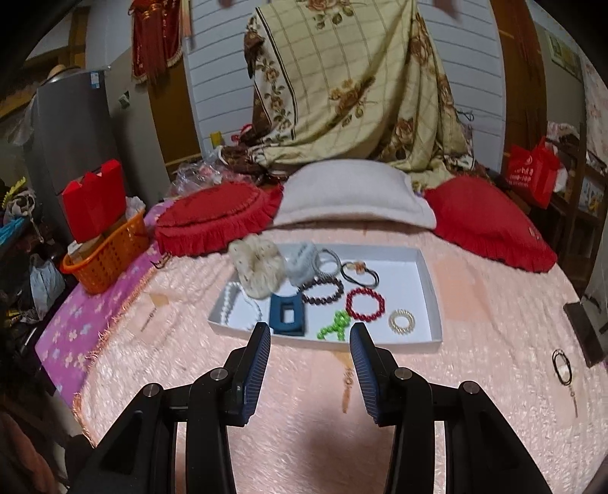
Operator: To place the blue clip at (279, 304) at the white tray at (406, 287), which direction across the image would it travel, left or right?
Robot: Right.
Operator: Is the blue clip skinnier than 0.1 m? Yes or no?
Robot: Yes.
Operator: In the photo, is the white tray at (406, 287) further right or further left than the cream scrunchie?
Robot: Right.
